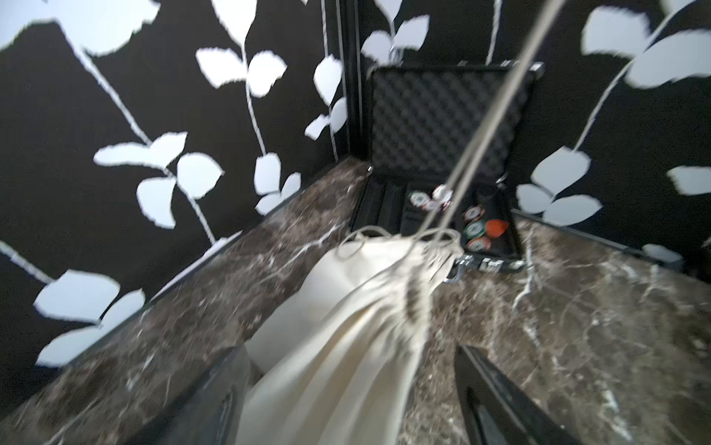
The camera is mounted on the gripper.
Prompt: Find the distance between the point at 102,320 and the camera.
Response: approx. 41.7 centimetres

Prompt: Where along the depth axis is the open black case at 442,135, counting from the camera?
Response: approx. 53.1 centimetres

Prompt: Report the depth value at the point at 89,181.
Response: approx. 34.6 centimetres

Prompt: I'd like to know the distance between the point at 102,320 and the open black case at 442,135.
Response: approx. 70.4 centimetres

